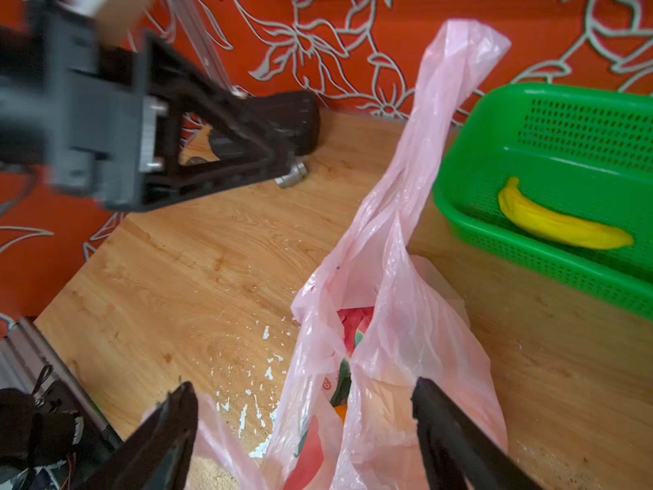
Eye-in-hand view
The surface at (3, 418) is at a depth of 13 in.
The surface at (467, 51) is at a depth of 7 in.
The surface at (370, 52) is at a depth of 21 in.
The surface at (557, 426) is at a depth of 13 in.
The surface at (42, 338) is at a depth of 21 in.
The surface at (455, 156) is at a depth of 16 in.
